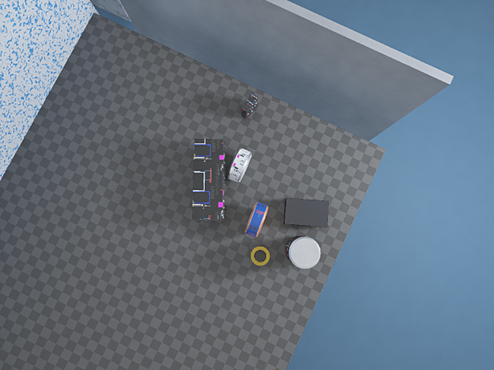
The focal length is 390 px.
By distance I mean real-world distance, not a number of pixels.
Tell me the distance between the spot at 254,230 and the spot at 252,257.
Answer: 4 inches
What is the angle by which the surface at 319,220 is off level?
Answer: 0°
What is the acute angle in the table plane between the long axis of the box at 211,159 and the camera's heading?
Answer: 0°
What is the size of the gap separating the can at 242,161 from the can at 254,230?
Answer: 3 inches
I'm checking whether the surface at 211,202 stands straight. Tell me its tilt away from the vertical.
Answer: 90°
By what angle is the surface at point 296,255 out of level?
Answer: 1°
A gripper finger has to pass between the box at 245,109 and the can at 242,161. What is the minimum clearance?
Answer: 3 inches
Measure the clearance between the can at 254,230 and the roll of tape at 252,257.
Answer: 1 inch
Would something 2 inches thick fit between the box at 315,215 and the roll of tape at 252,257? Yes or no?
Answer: yes
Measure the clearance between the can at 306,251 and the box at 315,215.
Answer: 1 inch
